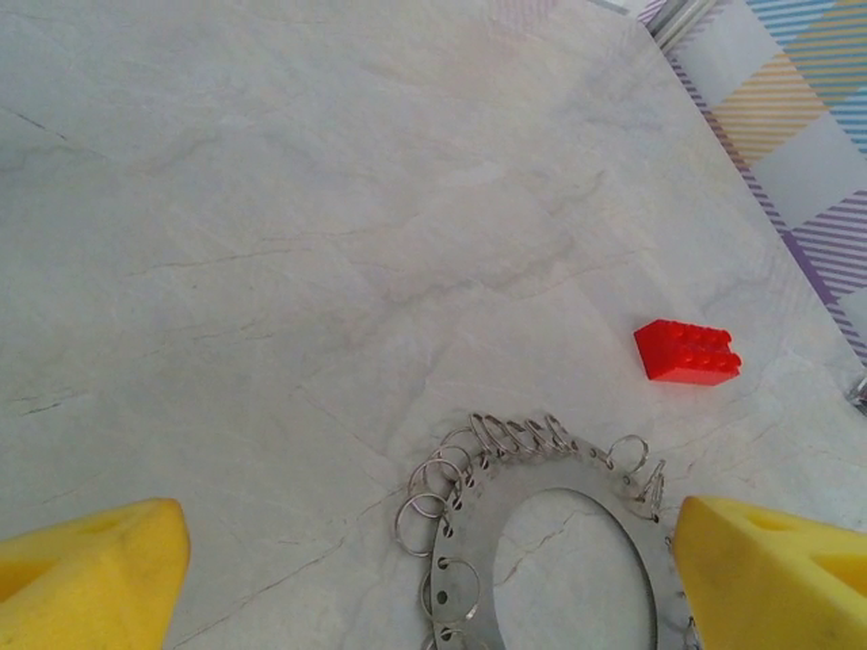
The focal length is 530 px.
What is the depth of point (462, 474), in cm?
22.0
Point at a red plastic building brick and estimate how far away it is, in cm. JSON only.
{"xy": [687, 352], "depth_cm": 30.3}
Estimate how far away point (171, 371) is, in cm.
18.3
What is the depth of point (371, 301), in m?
0.239
